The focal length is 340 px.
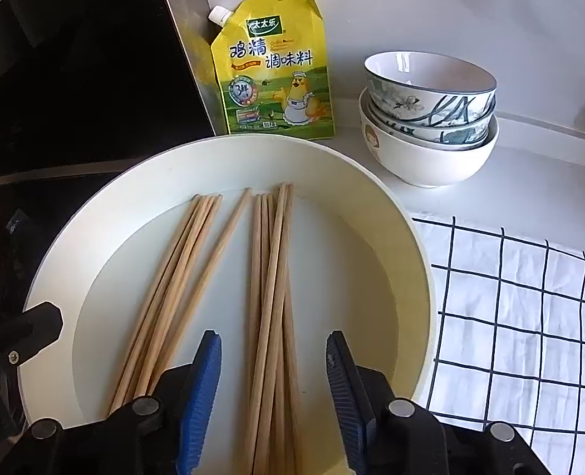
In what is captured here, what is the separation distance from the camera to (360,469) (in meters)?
0.064

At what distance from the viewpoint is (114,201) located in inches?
10.84

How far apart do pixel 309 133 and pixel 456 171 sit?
17.8 cm

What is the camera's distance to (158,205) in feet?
1.002

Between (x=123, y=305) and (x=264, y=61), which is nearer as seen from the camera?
(x=123, y=305)

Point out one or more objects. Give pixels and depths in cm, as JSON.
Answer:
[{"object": "checked cloth", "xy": [549, 330], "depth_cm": 22.0}]

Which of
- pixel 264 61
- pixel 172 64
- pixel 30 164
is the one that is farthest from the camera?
pixel 30 164

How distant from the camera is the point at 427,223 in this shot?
0.923ft

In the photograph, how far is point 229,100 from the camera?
1.220ft

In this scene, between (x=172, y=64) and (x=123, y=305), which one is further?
(x=172, y=64)

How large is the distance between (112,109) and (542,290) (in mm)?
479

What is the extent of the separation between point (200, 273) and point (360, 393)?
0.207 metres

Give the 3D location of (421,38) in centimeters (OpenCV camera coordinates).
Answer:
(13.6, -21.0, 29.8)

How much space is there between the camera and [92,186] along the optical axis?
1.330ft

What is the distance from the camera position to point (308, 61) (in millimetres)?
331

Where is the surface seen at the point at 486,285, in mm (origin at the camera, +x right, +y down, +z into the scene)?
(160, 36, 248)

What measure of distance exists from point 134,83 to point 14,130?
0.915 feet

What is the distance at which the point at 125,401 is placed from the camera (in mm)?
203
